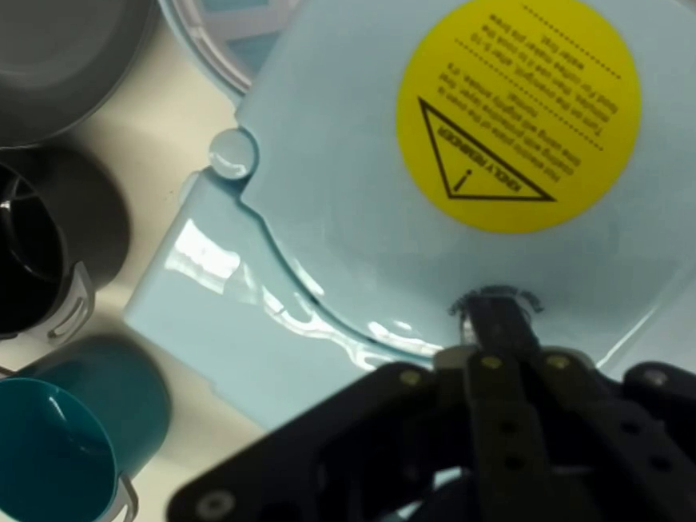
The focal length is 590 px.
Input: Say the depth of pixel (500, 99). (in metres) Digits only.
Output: 0.158
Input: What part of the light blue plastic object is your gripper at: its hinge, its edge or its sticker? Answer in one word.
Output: Edge
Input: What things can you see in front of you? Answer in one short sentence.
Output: I can see a light blue plastic object with a round yellow sticker, a teal pot, a black pot, a dark grey round dish or pan, and part of a round clear item with a light blue rim.
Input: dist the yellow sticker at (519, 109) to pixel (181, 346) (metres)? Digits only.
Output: 0.130
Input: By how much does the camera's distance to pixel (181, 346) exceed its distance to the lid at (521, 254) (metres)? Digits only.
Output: 0.030
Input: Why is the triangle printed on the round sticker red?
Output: The triangle printed on the round sticker is black, not red.
